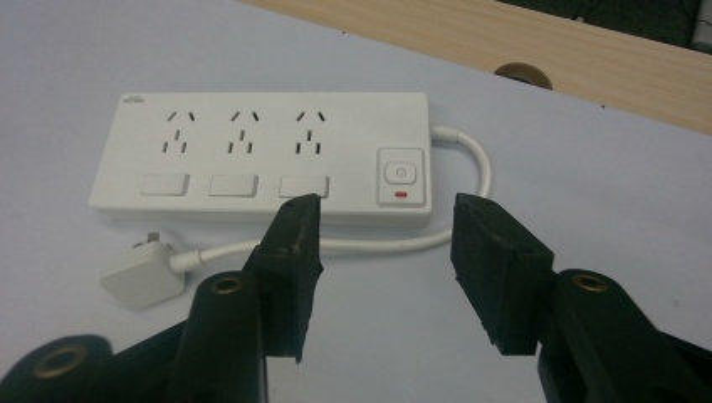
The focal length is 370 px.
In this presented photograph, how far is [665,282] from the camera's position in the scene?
0.695 feet

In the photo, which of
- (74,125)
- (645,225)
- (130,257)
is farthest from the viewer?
(74,125)

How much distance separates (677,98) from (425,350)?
0.884 ft

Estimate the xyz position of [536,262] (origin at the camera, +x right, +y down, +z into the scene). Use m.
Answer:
(0.036, 0.012, 0.073)

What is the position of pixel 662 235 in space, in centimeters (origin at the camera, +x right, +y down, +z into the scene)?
(18.7, 2.1, 22.1)

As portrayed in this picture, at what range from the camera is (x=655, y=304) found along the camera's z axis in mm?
208

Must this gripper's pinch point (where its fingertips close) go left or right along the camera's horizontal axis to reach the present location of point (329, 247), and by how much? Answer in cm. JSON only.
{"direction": "left", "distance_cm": 2.4}

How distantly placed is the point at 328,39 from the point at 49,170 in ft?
0.749

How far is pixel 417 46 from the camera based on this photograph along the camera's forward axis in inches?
11.98

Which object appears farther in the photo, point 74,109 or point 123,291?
point 74,109

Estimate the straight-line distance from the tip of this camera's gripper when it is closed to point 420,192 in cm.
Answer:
10.5

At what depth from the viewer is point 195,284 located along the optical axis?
0.228 m

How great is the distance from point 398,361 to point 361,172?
111 mm

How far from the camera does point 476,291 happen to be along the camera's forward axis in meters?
0.089

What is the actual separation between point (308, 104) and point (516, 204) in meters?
0.149

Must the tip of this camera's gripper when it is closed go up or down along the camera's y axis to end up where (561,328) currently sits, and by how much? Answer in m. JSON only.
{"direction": "down", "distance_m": 0.017}

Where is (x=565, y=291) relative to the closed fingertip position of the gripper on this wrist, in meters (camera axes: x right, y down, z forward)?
(0.030, 0.010, -0.045)

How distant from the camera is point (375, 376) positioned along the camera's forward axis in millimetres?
204

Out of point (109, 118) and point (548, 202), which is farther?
point (109, 118)

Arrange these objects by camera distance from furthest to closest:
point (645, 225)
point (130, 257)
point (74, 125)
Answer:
point (74, 125), point (645, 225), point (130, 257)

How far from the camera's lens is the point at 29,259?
9.46 inches

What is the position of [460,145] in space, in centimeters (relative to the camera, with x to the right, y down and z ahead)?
(7.2, -3.8, 25.0)

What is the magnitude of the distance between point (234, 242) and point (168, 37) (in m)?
0.190

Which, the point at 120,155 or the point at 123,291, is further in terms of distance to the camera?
the point at 120,155

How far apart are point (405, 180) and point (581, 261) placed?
0.385ft

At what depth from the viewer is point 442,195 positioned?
23.8 cm

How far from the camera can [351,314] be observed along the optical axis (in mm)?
216
